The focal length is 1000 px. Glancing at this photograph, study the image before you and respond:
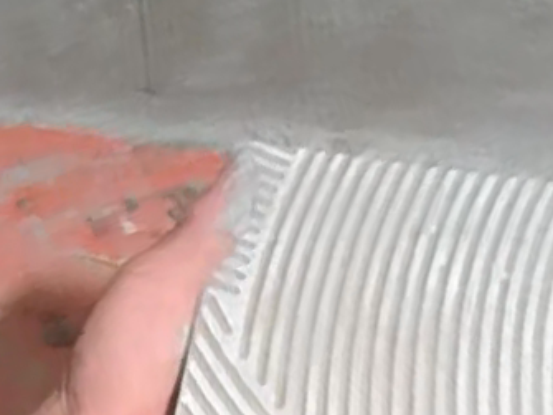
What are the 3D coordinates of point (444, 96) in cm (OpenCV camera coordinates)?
(12.6, -8.3, 77.4)

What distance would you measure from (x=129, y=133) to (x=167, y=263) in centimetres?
49.3

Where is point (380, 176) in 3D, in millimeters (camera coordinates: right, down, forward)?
(40, -12, 390)

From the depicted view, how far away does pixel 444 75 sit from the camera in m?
0.757

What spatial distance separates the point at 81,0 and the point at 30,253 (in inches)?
7.59

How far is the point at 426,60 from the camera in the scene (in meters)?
0.746

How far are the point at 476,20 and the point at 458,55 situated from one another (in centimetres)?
3.6

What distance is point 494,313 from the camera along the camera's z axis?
0.358 m

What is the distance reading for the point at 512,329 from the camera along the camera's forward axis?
1.163 feet

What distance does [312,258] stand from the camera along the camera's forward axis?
36.7cm

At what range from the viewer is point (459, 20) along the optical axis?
2.340 ft

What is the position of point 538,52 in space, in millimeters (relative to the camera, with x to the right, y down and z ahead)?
(186, -110, 736)

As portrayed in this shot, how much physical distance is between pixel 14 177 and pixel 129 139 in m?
0.100

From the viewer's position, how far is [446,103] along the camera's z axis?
2.560ft

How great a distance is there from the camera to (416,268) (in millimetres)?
366

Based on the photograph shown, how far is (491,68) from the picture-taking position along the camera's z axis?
0.749m
